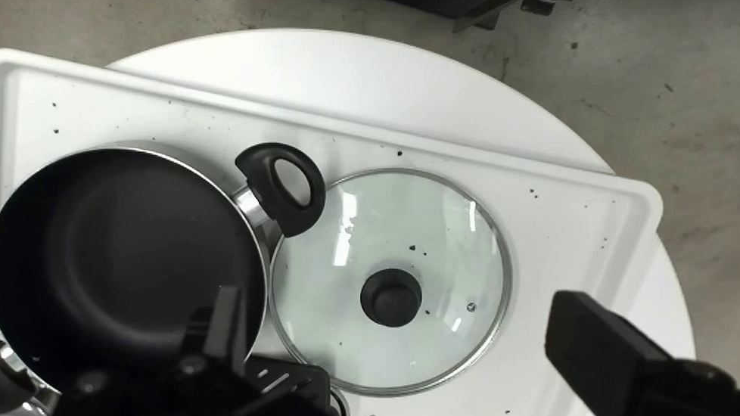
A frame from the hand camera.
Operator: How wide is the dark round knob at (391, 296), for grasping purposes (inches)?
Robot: 2.3 inches.
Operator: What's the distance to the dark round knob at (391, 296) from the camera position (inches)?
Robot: 21.4 inches.
